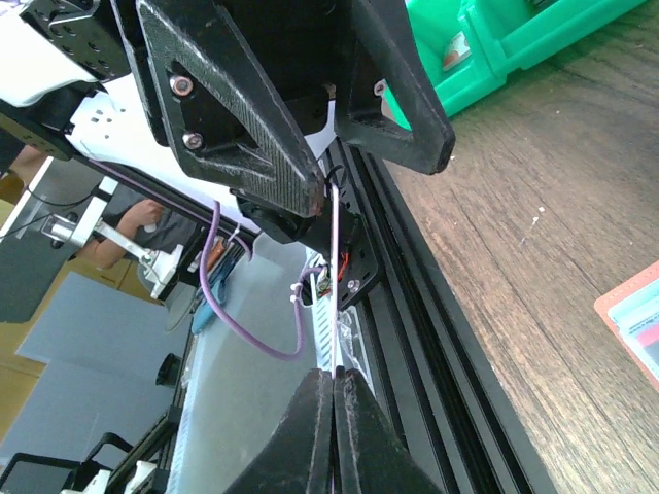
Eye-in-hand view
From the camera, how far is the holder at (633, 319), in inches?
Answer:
Close to 7.8 inches.
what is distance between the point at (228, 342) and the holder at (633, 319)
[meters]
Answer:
Roughly 0.600 meters in a straight line.
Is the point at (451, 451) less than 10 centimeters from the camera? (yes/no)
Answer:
no
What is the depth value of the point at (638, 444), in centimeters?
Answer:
Estimated at 18.5 centimeters.
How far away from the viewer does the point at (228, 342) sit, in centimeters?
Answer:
Close to 68.8 centimeters.
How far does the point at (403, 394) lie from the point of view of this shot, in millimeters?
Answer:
About 314 millimeters.
